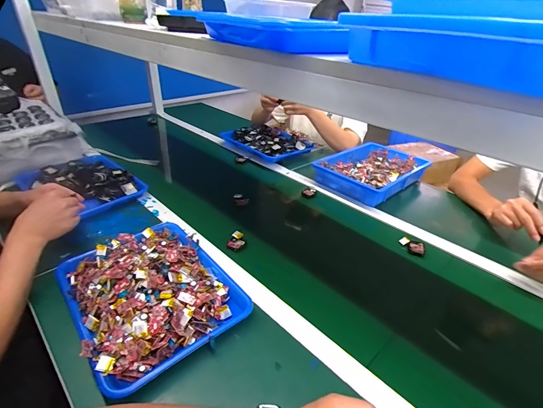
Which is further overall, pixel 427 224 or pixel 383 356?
pixel 427 224

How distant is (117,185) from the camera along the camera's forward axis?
834mm

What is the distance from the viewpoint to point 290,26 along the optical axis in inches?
13.05

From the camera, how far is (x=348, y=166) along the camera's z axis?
1045 millimetres

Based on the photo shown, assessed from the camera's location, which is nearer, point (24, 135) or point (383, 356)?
point (383, 356)

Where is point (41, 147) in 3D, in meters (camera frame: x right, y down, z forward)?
(-0.680, -0.166, 0.913)

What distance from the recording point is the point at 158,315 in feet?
1.578

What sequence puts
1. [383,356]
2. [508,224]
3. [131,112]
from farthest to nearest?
[131,112]
[508,224]
[383,356]

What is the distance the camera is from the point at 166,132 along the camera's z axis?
4.992 feet

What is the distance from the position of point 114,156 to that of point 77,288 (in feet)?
2.142

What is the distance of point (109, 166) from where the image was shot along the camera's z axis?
1010 millimetres

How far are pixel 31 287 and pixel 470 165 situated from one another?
3.821 feet

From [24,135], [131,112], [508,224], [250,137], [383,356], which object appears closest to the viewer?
[383,356]

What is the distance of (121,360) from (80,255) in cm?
25.9

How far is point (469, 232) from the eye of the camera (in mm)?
829

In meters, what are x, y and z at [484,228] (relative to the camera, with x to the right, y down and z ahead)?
(0.576, 0.066, 0.823)

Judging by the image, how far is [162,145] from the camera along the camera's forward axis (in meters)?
1.592

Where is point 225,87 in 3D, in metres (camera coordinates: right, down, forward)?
(-0.338, -0.850, 2.266)

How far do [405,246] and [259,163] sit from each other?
542 millimetres

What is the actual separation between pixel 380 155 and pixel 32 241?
1.013m

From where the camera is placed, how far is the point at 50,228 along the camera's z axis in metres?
0.584

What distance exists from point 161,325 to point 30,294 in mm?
281

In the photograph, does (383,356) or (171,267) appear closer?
(383,356)
